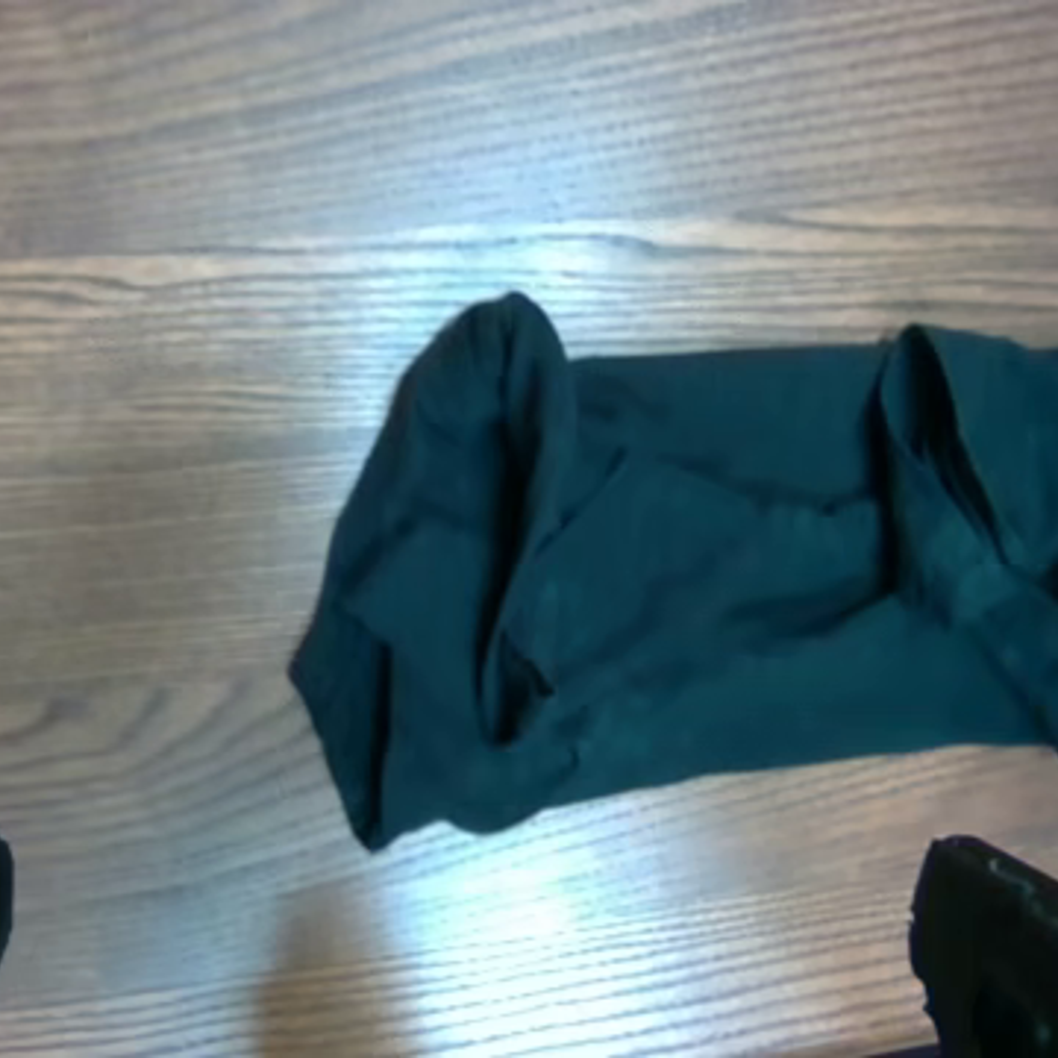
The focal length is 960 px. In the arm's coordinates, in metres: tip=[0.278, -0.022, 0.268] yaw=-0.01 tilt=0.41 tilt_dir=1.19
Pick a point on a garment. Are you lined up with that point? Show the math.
Garment: pixel (689, 559)
Spot straight below the gripper: (352, 563)
Gap right in the image ≈ 0.132 m
Gap up in the image ≈ 0.001 m
Image right, in the arm's axes = (cos(yaw), sin(yaw)) = (cos(-0.01), sin(-0.01)) = (1.000, -0.010)
Image up, in the arm's axes = (-sin(yaw), cos(yaw)) = (0.010, 1.000)
Move = gap right × image right + gap up × image up = 0.132 × (1.000, -0.010) + 0.001 × (0.010, 1.000) = (0.132, 0.000) m
Goal = tip + move = (0.278, -0.022) + (0.132, 0.000) = (0.410, -0.022) m
Length of the move = √(0.132² + 0.000²) = 0.132 m
Lined up (within 0.02 m)? 0.132 ≥ 0.02, so no
